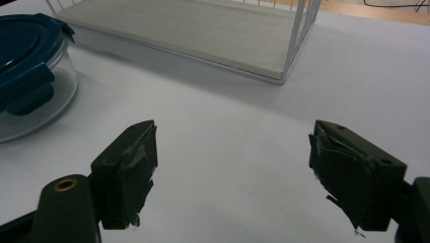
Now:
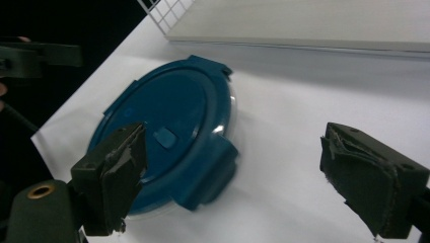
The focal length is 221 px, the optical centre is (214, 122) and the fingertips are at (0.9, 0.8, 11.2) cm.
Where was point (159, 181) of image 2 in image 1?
out of view
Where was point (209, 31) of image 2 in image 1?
[102, 22]
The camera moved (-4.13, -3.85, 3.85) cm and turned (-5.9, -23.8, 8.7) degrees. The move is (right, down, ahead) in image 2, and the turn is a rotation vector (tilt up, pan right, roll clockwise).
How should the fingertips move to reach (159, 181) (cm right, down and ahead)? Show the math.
In image 1: out of view, so can't triangulate
Depth ≈ 15.1 cm
Right of the camera = (x - centre x) * depth / focal length = (159 - 214) * 15.1 / 221 = -3.8 cm
Down from the camera = (y - centre y) * depth / focal length = (181 - 122) * 15.1 / 221 = 4.0 cm
From the fingertips = (right, down, depth) - fingertips = (-3.8, 4.0, 15.1) - (0.9, 0.8, 11.2) = (-4.7, 3.2, 3.9) cm
Between the fingers? no
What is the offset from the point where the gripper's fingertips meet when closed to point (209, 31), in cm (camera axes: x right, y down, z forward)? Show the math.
In image 1: (102, 22)
Lens distortion: small
Corrected for the turn = (102, 22) rotated by (5.9, 23.8, -8.7) degrees = (185, 18)
Shift in x = 185 - 209 = -24 px
Pixels from centre = 185 - 214 = -29 px
Depth = (focal length * move right - pixels from centre * move ahead) / shift = (221 * (-4.13) - (-29) * 3.85) / (-24) = (-912.73 - (-111.65)) / (-24) = -801.08 / (-24) = 33.4 cm
Right of the camera = (x - centre x) * depth / focal length = (209 - 214) * 33.4 / 221 = -0.8 cm
Down from the camera = (y - centre y) * depth / focal length = (31 - 122) * 33.4 / 221 = -13.8 cm
From the fingertips = (right, down, depth) - fingertips = (-0.8, -13.8, 33.4) - (0.9, 0.8, 11.2) = (-1.7, -14.6, 22.2) cm
Between the fingers? no
